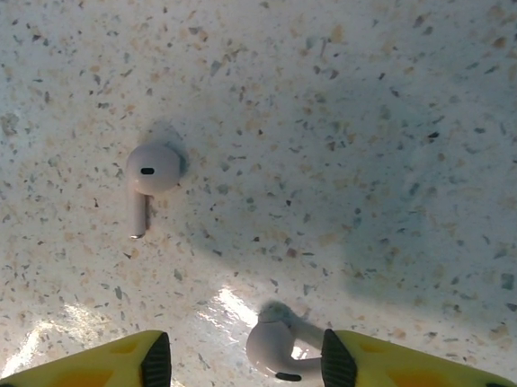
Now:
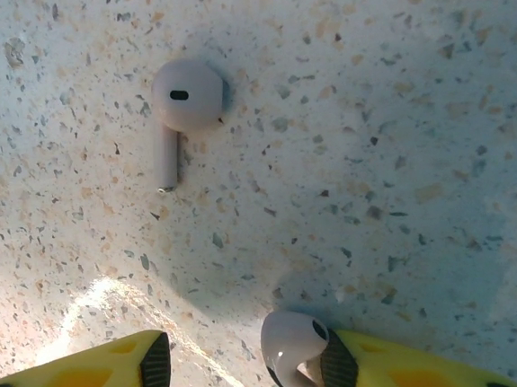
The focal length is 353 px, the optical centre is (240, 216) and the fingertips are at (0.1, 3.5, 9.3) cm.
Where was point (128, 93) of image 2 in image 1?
[105, 161]
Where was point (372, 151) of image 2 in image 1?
[288, 210]
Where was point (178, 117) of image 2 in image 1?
[146, 185]
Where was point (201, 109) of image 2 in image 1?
[164, 178]
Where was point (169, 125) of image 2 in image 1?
[139, 191]
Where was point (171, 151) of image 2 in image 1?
[141, 209]
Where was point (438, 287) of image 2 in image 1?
[338, 306]
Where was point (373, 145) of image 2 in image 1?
[288, 206]
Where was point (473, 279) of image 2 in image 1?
[361, 299]
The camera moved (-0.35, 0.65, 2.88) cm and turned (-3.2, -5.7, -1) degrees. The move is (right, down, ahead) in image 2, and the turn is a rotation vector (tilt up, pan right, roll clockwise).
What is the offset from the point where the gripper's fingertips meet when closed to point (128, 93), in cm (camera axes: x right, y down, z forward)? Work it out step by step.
Same point in image 1: (105, 161)
Lens distortion: small
Without the rotation = (105, 161) rotated by (3.2, 5.7, 1) degrees = (144, 141)
Shift in y = 141 − 93 = 48 px
Pixels from centre = 141 − 216 = -75 px
Depth = (focal length × move down − pixels from centre × move ahead) / shift = (353 × 0.65 − (-75) × 2.88) / 48 = (229.45 − (-216)) / 48 = 445.45 / 48 = 9.3 cm
Right of the camera = (x − centre x) × depth / focal length = (128 − 240) × 9.3 / 353 = -3.0 cm
Down from the camera = (y − centre y) × depth / focal length = (93 − 216) × 9.3 / 353 = -3.2 cm
Offset = (right, down, depth) − fingertips = (-3.0, -3.2, 9.3) − (0.1, 3.5, 9.3) = (-3.1, -6.7, 0.0) cm
Between the fingers? no
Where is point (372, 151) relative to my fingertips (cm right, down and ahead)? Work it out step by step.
Same point in image 1: (288, 210)
Lens distortion: small
Without the rotation = (288, 210) rotated by (3.2, 5.7, 1) degrees = (325, 191)
Shift in x = 325 − 372 = -47 px
Pixels from centre = 325 − 240 = 85 px
Depth = (focal length × move right − pixels from centre × move ahead) / shift = (353 × (-0.35) − 85 × 2.88) / (-47) = (-123.55 − 244.8) / (-47) = -368.35 / (-47) = 7.8 cm
Right of the camera = (x − centre x) × depth / focal length = (372 − 240) × 7.8 / 353 = 2.9 cm
Down from the camera = (y − centre y) × depth / focal length = (151 − 216) × 7.8 / 353 = -1.4 cm
Offset = (right, down, depth) − fingertips = (2.9, -1.4, 7.8) − (0.1, 3.5, 9.3) = (2.8, -4.9, -1.5) cm
Between the fingers? no
